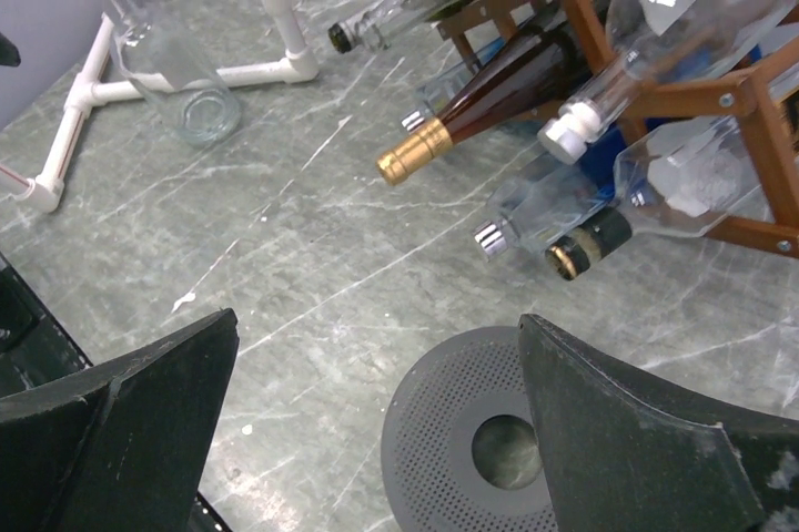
Which direction, left or right, is a sideways-moving arm going if it passes over the wine bottle at x=679, y=41 before the grey perforated disc at x=461, y=388?
left
A robot computes the horizontal offset from the wine bottle at x=679, y=41 to the grey perforated disc at x=461, y=388 in image pixels, with x increasing rightward. Is that offset positive or negative?
negative
